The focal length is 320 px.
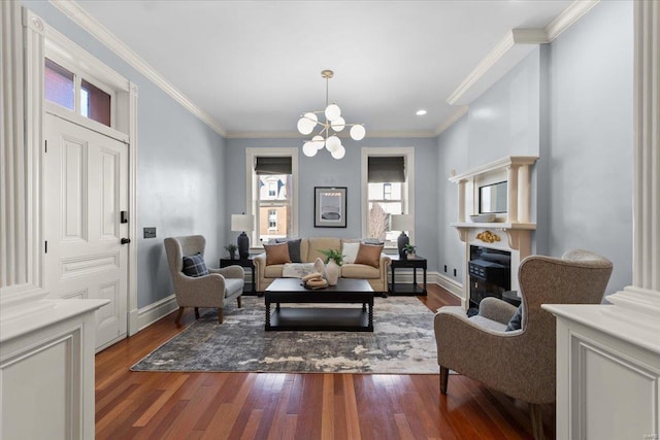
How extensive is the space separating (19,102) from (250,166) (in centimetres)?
503

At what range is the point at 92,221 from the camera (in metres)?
2.76

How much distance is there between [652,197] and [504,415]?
160 cm

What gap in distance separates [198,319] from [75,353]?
280 centimetres

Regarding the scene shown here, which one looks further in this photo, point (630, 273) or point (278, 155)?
point (278, 155)

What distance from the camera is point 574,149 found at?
2.50 meters

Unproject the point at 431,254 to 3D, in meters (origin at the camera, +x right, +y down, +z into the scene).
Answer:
(1.86, 0.62, 5.80)

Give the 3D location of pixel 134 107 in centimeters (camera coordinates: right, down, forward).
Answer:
(-199, -115, 322)

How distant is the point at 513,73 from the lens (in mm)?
3199

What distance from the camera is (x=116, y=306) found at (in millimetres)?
3029

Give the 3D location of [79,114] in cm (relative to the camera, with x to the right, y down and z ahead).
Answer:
(-207, -87, 262)

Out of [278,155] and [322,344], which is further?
[278,155]

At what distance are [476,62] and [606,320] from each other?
3109mm

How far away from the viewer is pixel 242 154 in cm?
593

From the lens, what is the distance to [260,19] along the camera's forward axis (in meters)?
2.57

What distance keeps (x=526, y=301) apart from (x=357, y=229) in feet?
14.2

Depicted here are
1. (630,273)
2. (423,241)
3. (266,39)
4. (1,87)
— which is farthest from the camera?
(423,241)

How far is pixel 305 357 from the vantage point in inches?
105

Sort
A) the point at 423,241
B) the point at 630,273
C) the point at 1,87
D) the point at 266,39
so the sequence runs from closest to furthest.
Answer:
1. the point at 1,87
2. the point at 630,273
3. the point at 266,39
4. the point at 423,241

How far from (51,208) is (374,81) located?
331 cm

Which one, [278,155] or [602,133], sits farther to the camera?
[278,155]

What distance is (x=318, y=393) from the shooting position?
7.00ft

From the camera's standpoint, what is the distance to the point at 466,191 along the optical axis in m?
4.18
